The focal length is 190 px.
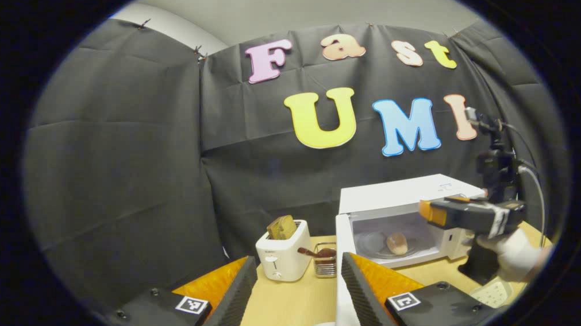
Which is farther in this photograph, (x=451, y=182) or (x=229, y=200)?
(x=229, y=200)

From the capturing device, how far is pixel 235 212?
887 millimetres

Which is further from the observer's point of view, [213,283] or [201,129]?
[201,129]

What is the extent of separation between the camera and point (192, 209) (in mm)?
737

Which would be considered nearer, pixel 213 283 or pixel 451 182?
pixel 213 283

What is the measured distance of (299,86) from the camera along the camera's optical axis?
2.987ft

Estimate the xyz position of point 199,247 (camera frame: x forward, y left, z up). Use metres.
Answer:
(0.702, 0.433, -0.439)

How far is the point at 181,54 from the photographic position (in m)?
0.81

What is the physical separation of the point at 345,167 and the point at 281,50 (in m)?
0.90

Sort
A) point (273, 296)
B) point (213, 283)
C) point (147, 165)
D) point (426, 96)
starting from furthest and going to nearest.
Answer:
1. point (426, 96)
2. point (147, 165)
3. point (273, 296)
4. point (213, 283)

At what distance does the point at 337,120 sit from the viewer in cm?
86.6

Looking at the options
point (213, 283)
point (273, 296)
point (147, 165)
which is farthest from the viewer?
point (147, 165)

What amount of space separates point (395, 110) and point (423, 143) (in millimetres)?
247

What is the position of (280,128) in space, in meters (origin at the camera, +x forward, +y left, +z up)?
(0.878, 0.051, 0.193)

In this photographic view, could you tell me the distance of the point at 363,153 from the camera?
2.686ft

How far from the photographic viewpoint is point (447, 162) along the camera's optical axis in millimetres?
724

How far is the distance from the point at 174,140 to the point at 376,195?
0.87 metres

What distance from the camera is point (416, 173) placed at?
2.522 ft

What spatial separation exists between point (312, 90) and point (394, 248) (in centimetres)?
88.5

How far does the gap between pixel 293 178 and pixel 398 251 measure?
1.864 ft

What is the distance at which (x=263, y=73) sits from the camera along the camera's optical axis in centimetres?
95.6

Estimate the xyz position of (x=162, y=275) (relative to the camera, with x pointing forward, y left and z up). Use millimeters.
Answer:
(478, 542, -510)

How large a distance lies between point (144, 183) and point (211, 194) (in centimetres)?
37.1
